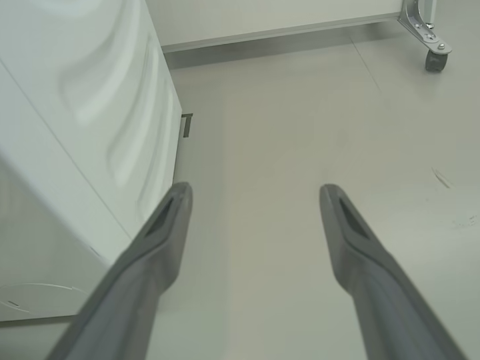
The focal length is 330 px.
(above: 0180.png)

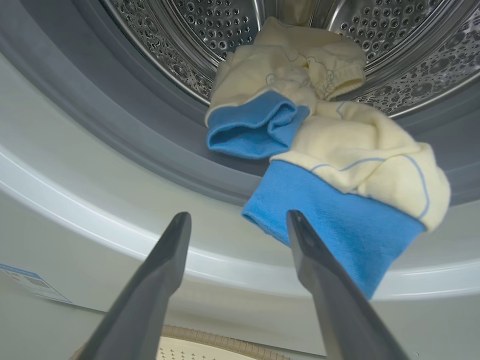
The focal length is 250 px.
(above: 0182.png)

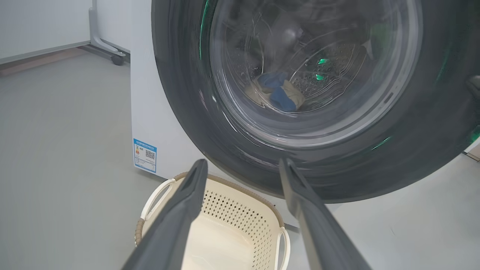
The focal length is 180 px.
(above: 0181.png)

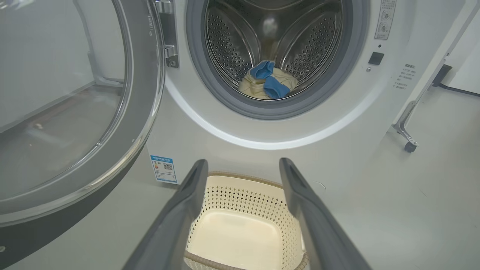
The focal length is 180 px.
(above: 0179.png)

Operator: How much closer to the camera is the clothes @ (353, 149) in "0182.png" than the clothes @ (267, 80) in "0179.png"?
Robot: 14.0 inches
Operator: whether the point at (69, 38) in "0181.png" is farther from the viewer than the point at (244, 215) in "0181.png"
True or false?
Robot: True
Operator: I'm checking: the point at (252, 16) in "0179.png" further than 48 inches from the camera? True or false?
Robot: False
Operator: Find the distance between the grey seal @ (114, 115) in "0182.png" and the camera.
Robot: About 5.3 inches
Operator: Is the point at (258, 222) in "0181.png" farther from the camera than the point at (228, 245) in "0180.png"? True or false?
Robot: False
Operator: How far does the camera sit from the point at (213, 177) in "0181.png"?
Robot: About 17.5 inches
